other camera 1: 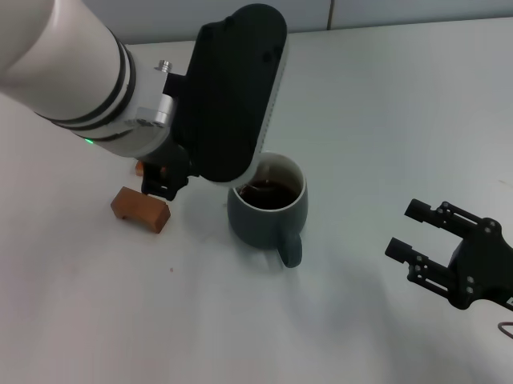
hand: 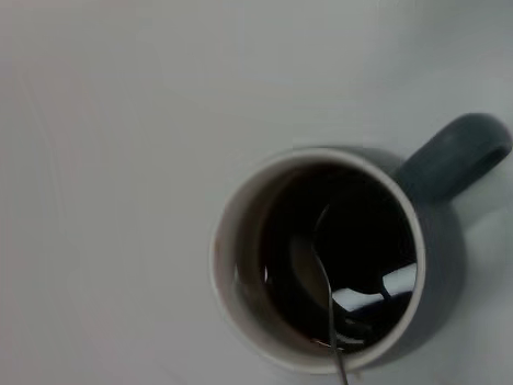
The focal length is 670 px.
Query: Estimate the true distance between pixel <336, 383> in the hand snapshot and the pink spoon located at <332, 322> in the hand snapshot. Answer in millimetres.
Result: 33
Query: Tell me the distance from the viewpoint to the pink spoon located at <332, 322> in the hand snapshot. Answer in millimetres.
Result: 307
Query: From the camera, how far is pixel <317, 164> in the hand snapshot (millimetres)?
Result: 264
